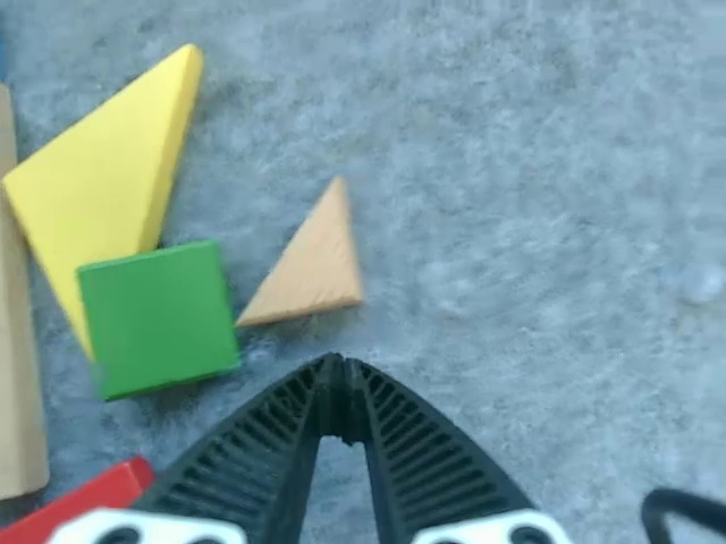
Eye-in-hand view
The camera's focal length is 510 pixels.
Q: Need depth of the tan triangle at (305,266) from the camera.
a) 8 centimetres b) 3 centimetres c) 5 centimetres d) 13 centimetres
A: d) 13 centimetres
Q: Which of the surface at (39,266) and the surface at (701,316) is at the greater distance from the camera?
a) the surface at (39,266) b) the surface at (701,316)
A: a) the surface at (39,266)
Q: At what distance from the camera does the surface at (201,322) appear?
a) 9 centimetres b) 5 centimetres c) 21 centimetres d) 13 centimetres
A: d) 13 centimetres
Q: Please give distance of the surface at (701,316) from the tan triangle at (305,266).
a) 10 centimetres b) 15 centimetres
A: a) 10 centimetres
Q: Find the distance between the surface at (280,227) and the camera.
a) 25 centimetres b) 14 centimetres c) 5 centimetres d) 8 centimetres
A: b) 14 centimetres
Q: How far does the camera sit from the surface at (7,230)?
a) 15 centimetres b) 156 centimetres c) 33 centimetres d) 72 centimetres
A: a) 15 centimetres
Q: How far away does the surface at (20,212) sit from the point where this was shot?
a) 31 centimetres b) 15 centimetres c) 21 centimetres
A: b) 15 centimetres
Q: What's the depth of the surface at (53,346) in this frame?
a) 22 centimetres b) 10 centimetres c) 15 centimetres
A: c) 15 centimetres
